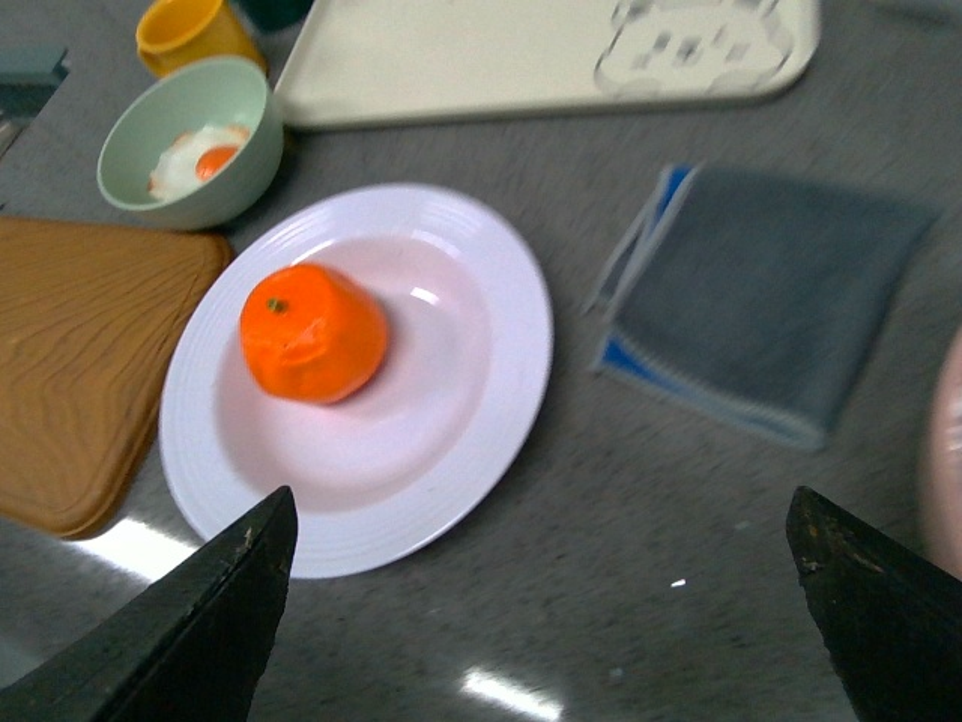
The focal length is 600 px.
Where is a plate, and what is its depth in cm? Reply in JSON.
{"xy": [385, 467], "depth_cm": 31.0}
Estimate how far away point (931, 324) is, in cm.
27.0
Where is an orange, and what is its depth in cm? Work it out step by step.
Position in the image: (311, 327)
Edges: (239, 333), (387, 333)
Size in the image = 387 − 239 = 148 px
Real size ≈ 7.5 cm
Distance = focal length × real size ÷ size in the image = 600 × 7.5 ÷ 148 = 30.4 cm
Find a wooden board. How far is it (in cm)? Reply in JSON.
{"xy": [101, 300], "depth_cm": 42.1}
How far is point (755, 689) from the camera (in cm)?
23.0
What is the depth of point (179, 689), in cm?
6.8
